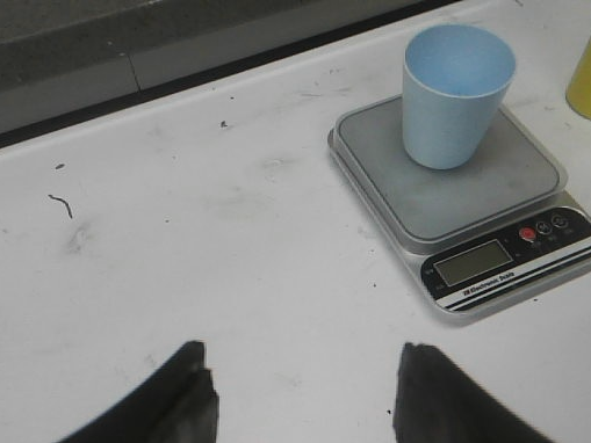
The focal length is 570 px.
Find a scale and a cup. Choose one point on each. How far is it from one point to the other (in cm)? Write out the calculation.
Scale: pixel (488, 232), depth ≈ 42.7 cm
Cup: pixel (459, 66), depth ≈ 42.1 cm
Offset in the image plane ≈ 12.4 cm
Depth offset = 42.7 - 42.1 = 0.6 cm
Total distance = √(offset in the image plane² + depth offset²) = √(12.4² + 0.6²) = 12.4 cm
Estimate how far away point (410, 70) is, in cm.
40.3
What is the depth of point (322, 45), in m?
0.588
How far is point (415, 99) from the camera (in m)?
0.387
